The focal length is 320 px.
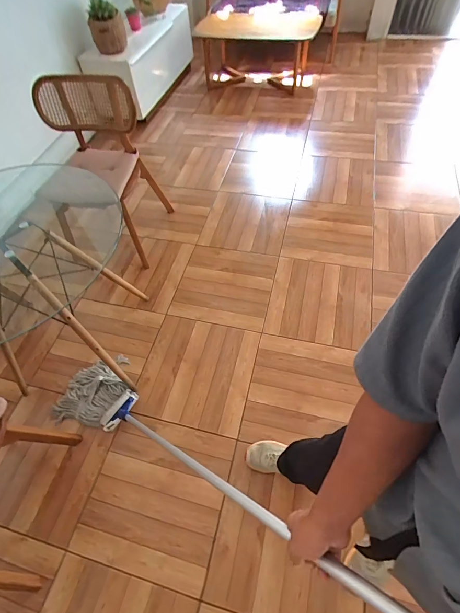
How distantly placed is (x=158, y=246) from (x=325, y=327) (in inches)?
40.91

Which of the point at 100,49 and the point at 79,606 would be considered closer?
the point at 79,606

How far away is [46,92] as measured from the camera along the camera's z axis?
4.506ft

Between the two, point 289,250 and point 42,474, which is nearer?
point 42,474

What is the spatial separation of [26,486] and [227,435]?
80.0 centimetres

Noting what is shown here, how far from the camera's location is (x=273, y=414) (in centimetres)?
135.5

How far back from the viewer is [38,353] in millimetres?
1556

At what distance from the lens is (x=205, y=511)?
118.0cm

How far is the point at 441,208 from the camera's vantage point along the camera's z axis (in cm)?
197.8

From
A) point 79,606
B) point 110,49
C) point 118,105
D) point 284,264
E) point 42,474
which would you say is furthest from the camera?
point 110,49

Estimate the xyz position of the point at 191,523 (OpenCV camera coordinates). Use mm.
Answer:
(-137, 775, 1163)

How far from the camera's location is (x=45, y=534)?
118.0 centimetres

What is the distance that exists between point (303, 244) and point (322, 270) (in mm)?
208

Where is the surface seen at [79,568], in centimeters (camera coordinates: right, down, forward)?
(-51.6, 89.5, 111.5)

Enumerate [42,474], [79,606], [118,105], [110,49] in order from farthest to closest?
[110,49]
[118,105]
[42,474]
[79,606]

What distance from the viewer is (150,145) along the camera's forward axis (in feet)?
8.00

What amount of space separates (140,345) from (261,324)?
1.948 ft

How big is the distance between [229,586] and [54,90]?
201.2 cm

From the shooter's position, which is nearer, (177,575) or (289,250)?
(177,575)

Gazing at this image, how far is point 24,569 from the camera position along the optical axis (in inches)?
44.30

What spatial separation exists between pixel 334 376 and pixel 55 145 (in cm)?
171.4

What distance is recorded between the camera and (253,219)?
6.441 ft

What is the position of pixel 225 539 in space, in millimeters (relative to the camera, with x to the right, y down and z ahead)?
(-16, 808, 1131)
